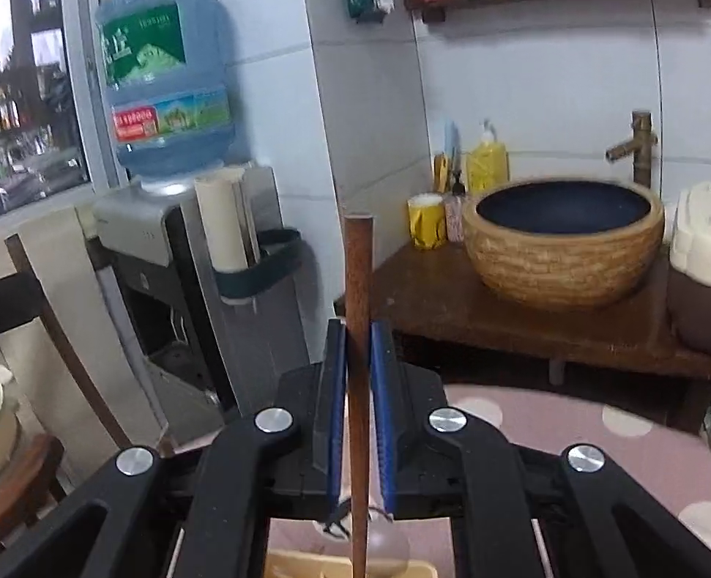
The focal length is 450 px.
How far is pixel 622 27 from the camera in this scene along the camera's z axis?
2.356 ft

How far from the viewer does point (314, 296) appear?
1.018 m

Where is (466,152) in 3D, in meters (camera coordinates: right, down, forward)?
(0.280, -0.335, 1.065)

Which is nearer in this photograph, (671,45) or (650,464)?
(650,464)

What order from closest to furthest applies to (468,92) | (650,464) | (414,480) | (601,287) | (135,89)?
(414,480), (650,464), (601,287), (135,89), (468,92)

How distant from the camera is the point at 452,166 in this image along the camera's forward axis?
1.053 m

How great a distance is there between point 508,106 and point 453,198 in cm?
26.2

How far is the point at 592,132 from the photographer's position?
0.870m

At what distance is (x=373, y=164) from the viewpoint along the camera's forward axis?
939 millimetres

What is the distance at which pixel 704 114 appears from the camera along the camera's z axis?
70.0 cm

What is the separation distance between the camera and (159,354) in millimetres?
1062

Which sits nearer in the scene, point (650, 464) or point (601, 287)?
point (650, 464)

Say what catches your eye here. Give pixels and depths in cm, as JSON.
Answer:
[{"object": "polka-dot desk", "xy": [687, 478], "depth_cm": 35.8}, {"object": "spoon", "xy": [391, 555], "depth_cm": 22.9}]

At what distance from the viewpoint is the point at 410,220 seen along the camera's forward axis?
1.053 meters

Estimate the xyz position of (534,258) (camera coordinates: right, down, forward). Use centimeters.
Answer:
(27.1, -4.1, 64.4)

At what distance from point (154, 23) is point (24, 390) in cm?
84.3

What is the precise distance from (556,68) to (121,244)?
3.368ft

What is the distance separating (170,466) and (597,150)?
105.2 centimetres
